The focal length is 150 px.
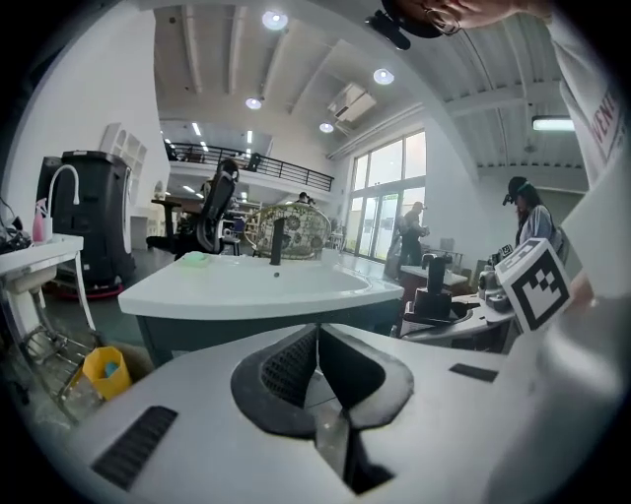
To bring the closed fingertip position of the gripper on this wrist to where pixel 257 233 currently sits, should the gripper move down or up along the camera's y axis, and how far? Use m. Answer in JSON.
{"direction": "up", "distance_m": 0.143}

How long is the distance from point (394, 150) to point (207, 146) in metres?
6.903

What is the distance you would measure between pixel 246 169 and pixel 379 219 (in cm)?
541.2

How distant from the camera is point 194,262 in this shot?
391mm

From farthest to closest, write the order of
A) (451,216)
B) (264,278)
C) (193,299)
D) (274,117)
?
(274,117)
(451,216)
(264,278)
(193,299)

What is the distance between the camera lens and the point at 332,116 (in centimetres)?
450.7

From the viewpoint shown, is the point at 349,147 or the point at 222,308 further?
the point at 349,147

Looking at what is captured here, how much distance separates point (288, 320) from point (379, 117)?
6.144m

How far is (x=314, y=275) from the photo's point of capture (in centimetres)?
52.6

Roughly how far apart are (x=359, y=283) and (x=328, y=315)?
0.209 meters

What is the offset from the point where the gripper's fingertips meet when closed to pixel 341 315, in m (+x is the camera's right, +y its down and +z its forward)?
(0.052, 0.097, 0.219)

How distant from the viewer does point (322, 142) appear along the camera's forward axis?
18.977 feet

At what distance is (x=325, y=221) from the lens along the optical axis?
2.673 feet

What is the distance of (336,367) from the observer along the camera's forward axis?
3.16 inches

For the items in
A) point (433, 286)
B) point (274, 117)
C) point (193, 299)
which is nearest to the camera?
point (433, 286)

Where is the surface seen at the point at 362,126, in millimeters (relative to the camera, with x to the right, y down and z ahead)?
(1718, -4643, 4448)

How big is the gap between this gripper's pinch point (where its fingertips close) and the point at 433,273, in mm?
143

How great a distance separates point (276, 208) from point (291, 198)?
6.126m

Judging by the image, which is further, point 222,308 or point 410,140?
point 410,140

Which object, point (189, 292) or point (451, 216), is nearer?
point (189, 292)

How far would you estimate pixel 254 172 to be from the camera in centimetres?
517.3

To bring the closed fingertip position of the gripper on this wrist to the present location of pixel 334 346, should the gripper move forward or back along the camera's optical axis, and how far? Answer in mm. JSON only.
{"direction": "back", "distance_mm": 26}

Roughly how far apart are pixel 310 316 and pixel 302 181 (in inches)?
259.79

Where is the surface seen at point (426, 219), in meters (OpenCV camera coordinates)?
(2.637, -0.772, 3.052)

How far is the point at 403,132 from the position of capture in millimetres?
3594

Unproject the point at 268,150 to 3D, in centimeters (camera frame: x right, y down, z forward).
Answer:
(-191.9, -412.1, 523.4)

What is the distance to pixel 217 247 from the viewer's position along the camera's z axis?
1093 mm
